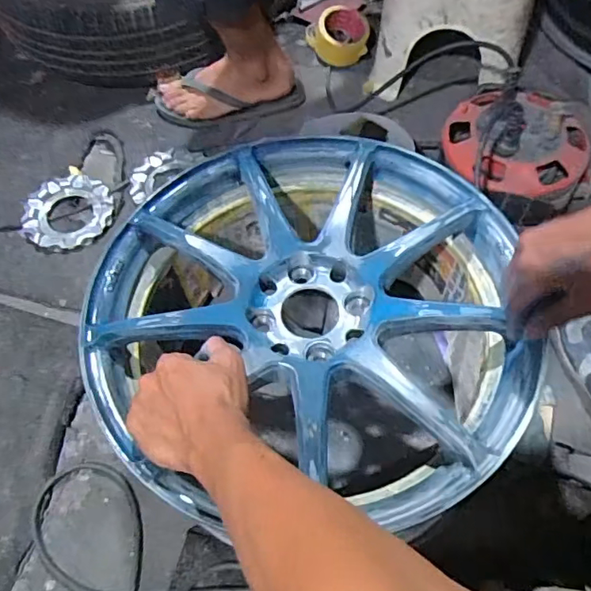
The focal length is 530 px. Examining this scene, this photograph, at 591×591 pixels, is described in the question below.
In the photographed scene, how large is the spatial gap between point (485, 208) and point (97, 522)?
55.5cm

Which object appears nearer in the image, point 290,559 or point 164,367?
point 290,559

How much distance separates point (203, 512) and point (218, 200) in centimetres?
35.2

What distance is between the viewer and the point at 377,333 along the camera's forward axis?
0.50 m

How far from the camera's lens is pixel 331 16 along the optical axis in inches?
36.41

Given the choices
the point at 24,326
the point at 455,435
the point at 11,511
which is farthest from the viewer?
the point at 24,326

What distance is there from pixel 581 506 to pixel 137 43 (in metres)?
0.90

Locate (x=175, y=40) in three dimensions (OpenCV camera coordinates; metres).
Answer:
(-0.199, -0.423, 0.876)

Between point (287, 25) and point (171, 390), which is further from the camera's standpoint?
point (287, 25)

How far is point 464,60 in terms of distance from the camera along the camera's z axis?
0.91 meters

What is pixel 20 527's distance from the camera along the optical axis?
0.60 meters

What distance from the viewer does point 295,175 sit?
633 mm

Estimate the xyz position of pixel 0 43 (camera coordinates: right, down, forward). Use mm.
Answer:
(-577, -493, 1032)

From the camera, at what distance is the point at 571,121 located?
0.77 meters

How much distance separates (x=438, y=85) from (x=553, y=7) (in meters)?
0.24

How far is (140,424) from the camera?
426 mm

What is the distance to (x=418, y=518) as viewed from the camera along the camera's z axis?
0.40 meters

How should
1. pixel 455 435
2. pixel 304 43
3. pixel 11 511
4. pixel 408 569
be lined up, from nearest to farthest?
pixel 408 569
pixel 455 435
pixel 11 511
pixel 304 43

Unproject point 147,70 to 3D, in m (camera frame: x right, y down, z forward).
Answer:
(-0.256, -0.391, 0.917)

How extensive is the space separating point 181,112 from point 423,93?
421 mm

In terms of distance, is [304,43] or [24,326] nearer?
[24,326]

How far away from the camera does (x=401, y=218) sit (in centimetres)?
62.9

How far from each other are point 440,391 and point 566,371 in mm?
154
